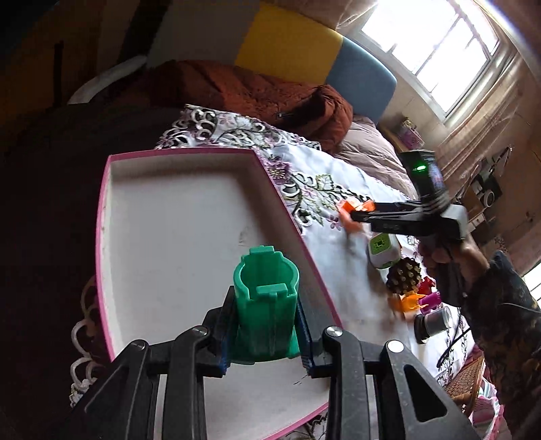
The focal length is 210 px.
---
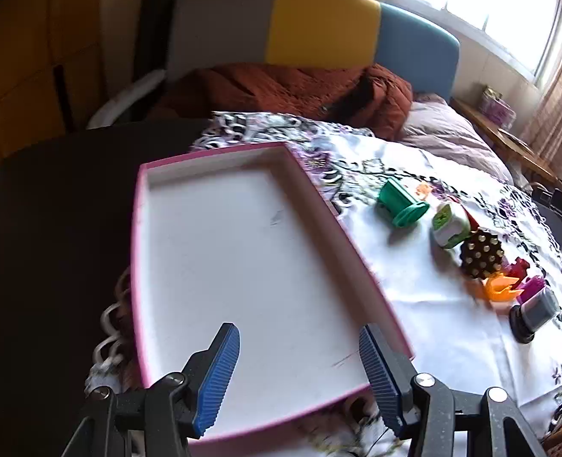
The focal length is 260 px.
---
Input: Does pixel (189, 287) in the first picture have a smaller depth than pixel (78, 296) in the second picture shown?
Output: yes
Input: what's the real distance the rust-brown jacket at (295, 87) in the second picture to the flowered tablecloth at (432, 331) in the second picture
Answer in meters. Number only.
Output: 0.70
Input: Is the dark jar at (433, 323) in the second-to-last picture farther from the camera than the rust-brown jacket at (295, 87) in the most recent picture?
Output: no
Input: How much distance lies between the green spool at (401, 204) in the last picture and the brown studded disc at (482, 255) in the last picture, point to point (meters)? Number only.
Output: 0.12
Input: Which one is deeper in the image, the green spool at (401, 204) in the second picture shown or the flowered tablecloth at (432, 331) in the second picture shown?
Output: green spool
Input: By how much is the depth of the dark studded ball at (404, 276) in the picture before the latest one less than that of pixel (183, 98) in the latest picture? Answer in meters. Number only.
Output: 0.42
